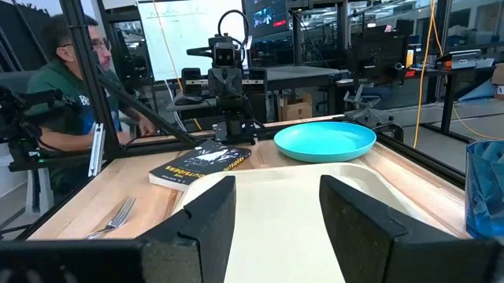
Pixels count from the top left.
Relative to where the jaws point in the wrist view, the dark blue cup is 11.6 centimeters down.
To center the fork on the tool axis, the gripper moves 24.1 centimeters to the left and 21.7 centimeters down.
Measured left/right from the fingertips, the dark blue cup sits 25.0 centimeters to the right.
Only counting the approach direction, the fork is forward of the fingertip plane by 25.0 centimeters.
